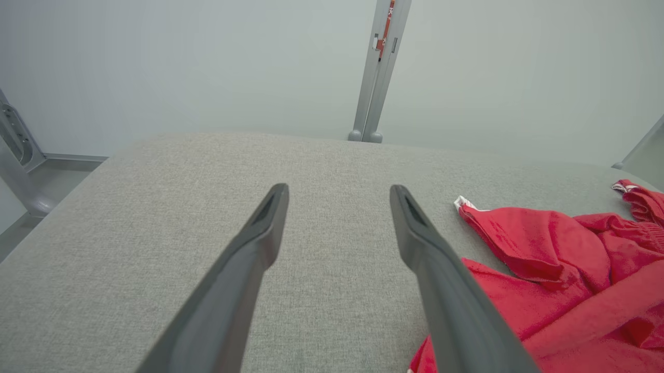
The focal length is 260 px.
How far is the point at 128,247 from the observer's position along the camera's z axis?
24.2 cm

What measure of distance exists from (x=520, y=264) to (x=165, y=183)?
1.347 ft

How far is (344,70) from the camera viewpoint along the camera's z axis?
2.169 feet

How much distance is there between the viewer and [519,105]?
2.401 ft

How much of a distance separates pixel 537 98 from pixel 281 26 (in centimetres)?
74.0

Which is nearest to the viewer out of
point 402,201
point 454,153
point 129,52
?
point 402,201

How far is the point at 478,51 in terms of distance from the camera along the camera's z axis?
63.9 centimetres

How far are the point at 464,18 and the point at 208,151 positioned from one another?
644 mm

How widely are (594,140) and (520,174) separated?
2.228 feet

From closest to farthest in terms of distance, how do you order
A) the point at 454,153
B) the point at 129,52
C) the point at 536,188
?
the point at 536,188 → the point at 454,153 → the point at 129,52

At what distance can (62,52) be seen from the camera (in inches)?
23.36

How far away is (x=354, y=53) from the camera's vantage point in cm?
63.7

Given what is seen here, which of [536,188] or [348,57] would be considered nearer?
[536,188]

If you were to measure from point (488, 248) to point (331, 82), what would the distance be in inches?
21.59

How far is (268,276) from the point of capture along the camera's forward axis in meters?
0.232

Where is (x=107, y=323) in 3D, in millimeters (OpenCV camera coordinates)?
(-177, 116, 191)

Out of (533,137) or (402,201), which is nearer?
(402,201)

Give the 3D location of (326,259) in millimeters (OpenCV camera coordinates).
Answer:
(-5, 82, 252)

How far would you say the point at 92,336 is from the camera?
18.3cm

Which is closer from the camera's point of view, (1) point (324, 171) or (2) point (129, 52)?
(1) point (324, 171)

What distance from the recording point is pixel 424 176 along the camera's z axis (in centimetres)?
38.7

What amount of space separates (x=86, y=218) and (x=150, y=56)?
20.62 inches

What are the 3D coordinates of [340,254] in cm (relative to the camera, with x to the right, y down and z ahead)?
(0.9, 7.8, 25.9)
